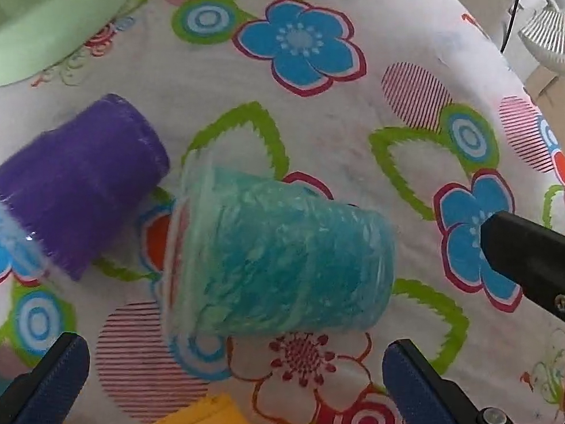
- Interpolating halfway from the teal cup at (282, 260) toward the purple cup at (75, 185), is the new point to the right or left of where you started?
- Left
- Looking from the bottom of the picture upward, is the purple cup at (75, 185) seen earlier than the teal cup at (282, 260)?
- No
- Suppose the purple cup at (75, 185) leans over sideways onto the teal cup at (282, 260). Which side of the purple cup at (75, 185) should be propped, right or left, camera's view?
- Right
